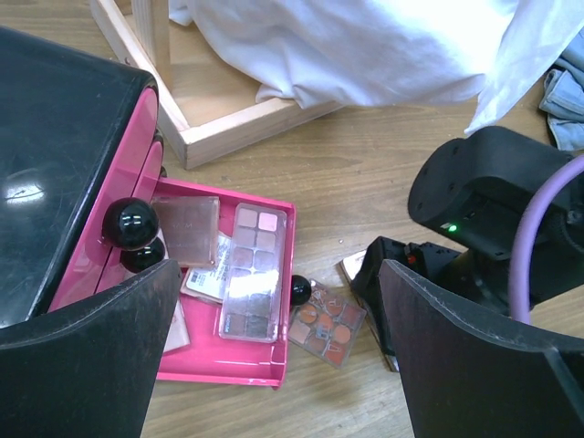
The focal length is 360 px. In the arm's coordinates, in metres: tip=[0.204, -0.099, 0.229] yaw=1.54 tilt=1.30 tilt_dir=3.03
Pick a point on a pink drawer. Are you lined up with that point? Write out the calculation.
Pink drawer: at (265, 366)
Where the gripper would land if it went straight down: (230, 326)
Error right in the picture: about 0.037 m
Error up in the picture: about -0.032 m
Picture right, in the arm's axes = (cos(yaw), sin(yaw)) = (cos(1.54), sin(1.54)) = (0.031, 1.000)
Picture up, in the arm's axes = (-sin(yaw), cos(yaw)) = (-1.000, 0.031)
Move = error right * picture right + error up * picture up = 0.037 * (0.031, 1.000) + (-0.032) * (-1.000, 0.031) = (0.033, 0.036) m
Goal = tip + move = (0.204, -0.099) + (0.033, 0.036) = (0.237, -0.063) m
Distance to move = sqrt(0.033^2 + 0.036^2) = 0.049 m
Lined up (within 0.02 m)? 0.049 >= 0.02, so no
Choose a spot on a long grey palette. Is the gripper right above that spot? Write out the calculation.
Long grey palette: at (251, 275)
Where the gripper would land if it went straight down: (230, 326)
Error right in the picture: about 0.018 m
Error up in the picture: about 0.049 m
Picture right, in the arm's axes = (cos(yaw), sin(yaw)) = (cos(1.54), sin(1.54)) = (0.031, 1.000)
Picture up, in the arm's axes = (-sin(yaw), cos(yaw)) = (-1.000, 0.031)
Move = error right * picture right + error up * picture up = 0.018 * (0.031, 1.000) + 0.049 * (-1.000, 0.031) = (-0.048, 0.020) m
Goal = tip + move = (0.204, -0.099) + (-0.048, 0.020) = (0.156, -0.079) m
Distance to move = sqrt((-0.048)^2 + 0.020^2) = 0.052 m
Lined up (within 0.02 m)? 0.052 >= 0.02, so no
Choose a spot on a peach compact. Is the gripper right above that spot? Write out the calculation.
Peach compact: at (187, 229)
Where the gripper would land if it went straight down: (230, 326)
Error right in the picture: about -0.046 m
Error up in the picture: about 0.086 m
Picture right, in the arm's axes = (cos(yaw), sin(yaw)) = (cos(1.54), sin(1.54)) = (0.031, 1.000)
Picture up, in the arm's axes = (-sin(yaw), cos(yaw)) = (-1.000, 0.031)
Move = error right * picture right + error up * picture up = -0.046 * (0.031, 1.000) + 0.086 * (-1.000, 0.031) = (-0.087, -0.043) m
Goal = tip + move = (0.204, -0.099) + (-0.087, -0.043) = (0.117, -0.142) m
Distance to move = sqrt((-0.087)^2 + (-0.043)^2) = 0.097 m
Lined up (within 0.02 m)? 0.097 >= 0.02, so no
